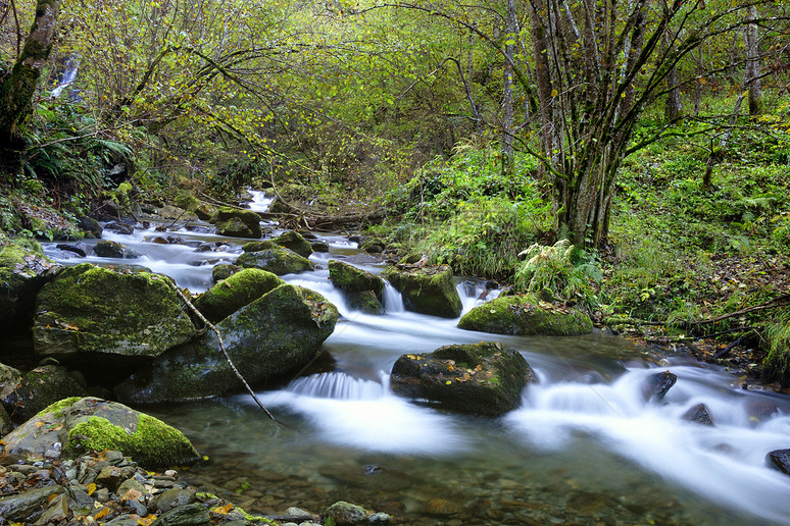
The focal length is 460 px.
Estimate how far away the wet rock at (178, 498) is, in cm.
260.2
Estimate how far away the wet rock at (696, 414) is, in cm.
497.3
